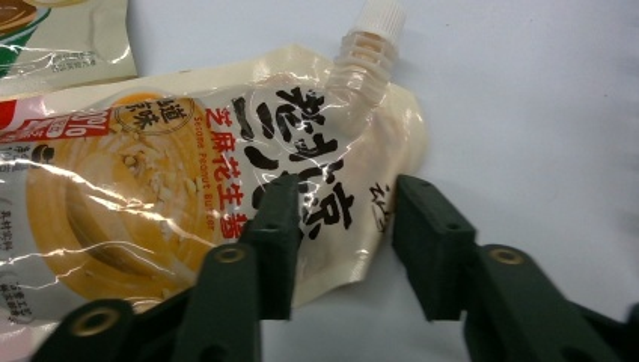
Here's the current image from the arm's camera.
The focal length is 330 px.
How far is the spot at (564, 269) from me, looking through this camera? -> 10.4 centimeters
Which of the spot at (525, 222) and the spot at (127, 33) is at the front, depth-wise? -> The spot at (525, 222)
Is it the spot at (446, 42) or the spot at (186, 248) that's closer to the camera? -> The spot at (186, 248)
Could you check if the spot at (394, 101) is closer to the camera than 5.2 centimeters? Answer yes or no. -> No
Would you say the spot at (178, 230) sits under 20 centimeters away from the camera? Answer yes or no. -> Yes
